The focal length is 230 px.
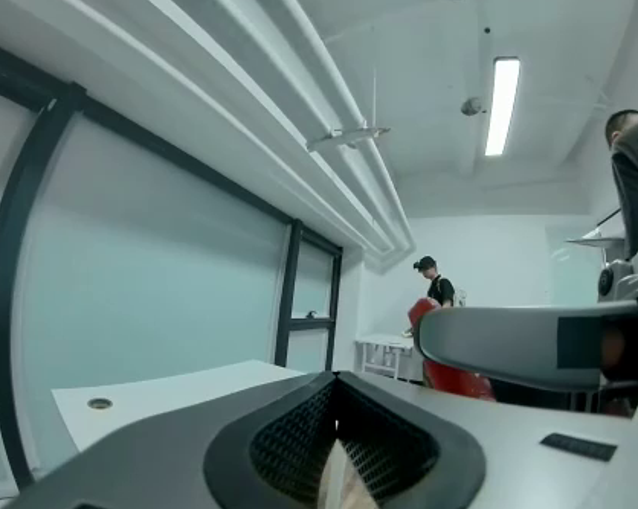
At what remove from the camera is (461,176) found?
329.9 cm

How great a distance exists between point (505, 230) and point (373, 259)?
207.5 cm

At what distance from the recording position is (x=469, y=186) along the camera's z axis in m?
3.208

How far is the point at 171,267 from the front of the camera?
3.748 feet

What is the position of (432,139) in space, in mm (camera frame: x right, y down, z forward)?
(1541, -1612, 2798)

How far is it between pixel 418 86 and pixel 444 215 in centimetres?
196.3

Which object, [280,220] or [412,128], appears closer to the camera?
[280,220]

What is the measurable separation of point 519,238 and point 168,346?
13.524ft

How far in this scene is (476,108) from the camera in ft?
5.746

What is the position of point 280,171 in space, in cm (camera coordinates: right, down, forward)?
(-24.7, -52.3, 140.9)

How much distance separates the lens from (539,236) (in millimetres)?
2534

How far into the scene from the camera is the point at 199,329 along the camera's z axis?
1268mm

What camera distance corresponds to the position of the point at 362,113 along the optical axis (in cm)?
249.2

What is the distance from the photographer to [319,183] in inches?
72.35

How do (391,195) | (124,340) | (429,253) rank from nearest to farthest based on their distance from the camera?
(124,340), (391,195), (429,253)

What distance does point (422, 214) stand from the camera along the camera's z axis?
347.2cm

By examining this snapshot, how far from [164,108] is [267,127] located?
578mm

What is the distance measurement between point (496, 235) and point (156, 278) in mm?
3907

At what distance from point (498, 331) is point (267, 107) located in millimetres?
1353

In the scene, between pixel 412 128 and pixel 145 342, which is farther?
pixel 412 128

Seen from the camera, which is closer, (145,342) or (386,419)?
(386,419)

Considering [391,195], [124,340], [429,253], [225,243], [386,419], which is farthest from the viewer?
[429,253]

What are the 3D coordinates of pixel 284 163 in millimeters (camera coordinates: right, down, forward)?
(-226, -590, 1451)
